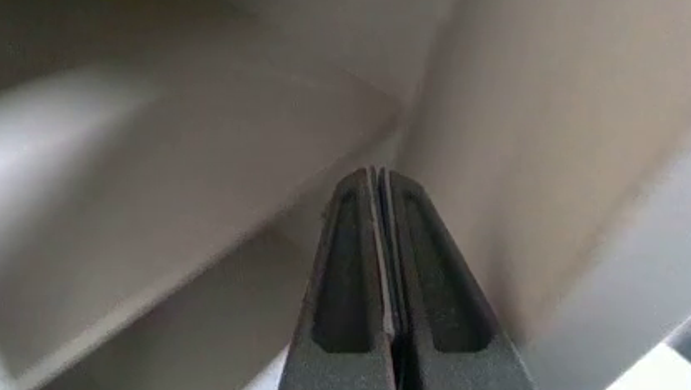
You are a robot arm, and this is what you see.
Q1. Quick one: depth of the spot at pixel [77, 22]?
A1. That's 49.8 cm.

Q2. Please estimate how far the spot at pixel [119, 270] lies from the spot at pixel [250, 132].
A2. Approximately 16.0 cm.

Q3. Which is closer to the camera if you compare the spot at pixel [178, 159] and the spot at pixel [119, 270]?
A3. The spot at pixel [119, 270] is closer to the camera.

